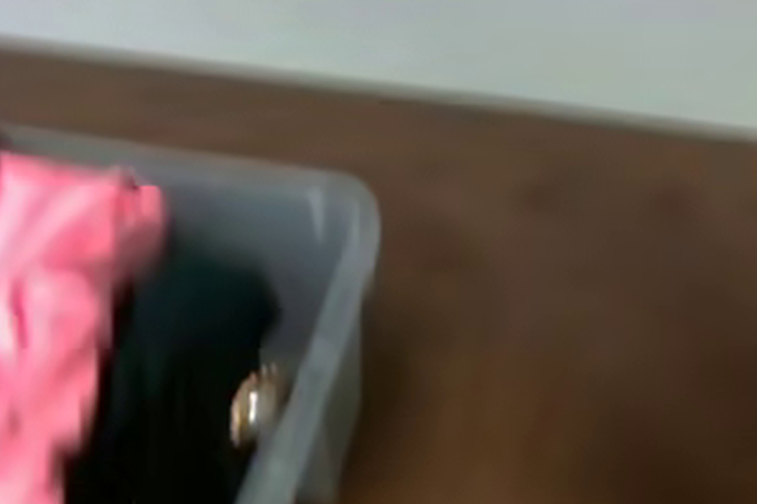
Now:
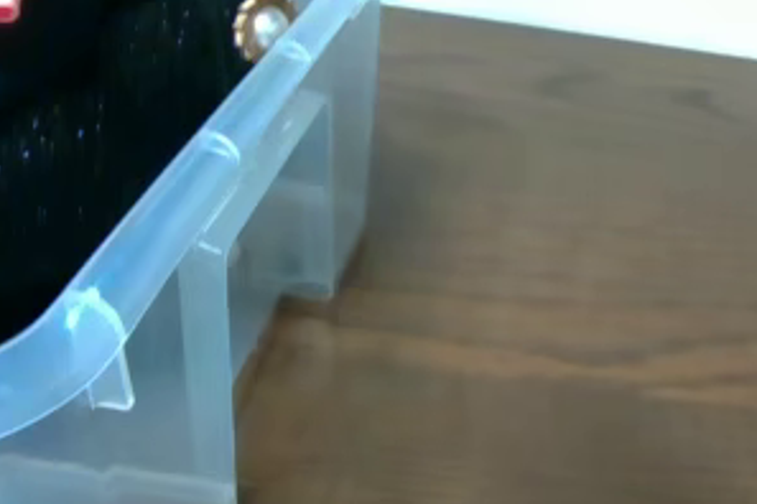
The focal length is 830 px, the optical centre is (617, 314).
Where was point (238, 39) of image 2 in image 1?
[235, 424]
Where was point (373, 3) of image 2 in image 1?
[352, 310]
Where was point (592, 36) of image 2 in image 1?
[580, 116]
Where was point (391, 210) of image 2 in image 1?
[384, 384]
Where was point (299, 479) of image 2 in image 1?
out of view
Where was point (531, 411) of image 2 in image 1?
out of view
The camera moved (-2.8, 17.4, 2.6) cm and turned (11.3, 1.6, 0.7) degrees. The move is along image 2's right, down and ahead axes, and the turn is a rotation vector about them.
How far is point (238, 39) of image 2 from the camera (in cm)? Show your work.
Match in image 1: (235, 424)
Lens distortion: small
Without the rotation = (235, 424) rotated by (-11.3, -1.6, -0.7) degrees = (190, 605)
Shift in y = 605 − 39 = 566 px
Pixels from centre = 605 − 314 = 291 px
Depth = (focal length × move down − pixels from centre × move ahead) ÷ shift = (830 × 17.4 − 291 × 2.6) ÷ 566 = (14442 − 756.6) ÷ 566 = 13685.4 ÷ 566 = 24.2 cm
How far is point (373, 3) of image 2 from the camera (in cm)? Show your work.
Match in image 1: (352, 310)
Lens distortion: small
Without the rotation = (352, 310) rotated by (-11.3, -1.6, -0.7) degrees = (322, 480)
Shift in y = 480 − 3 = 477 px
Pixels from centre = 480 − 314 = 166 px
Depth = (focal length × move down − pixels from centre × move ahead) ÷ shift = (830 × 17.4 − 166 × 2.6) ÷ 477 = (14442 − 431.6) ÷ 477 = 14010.4 ÷ 477 = 29.4 cm
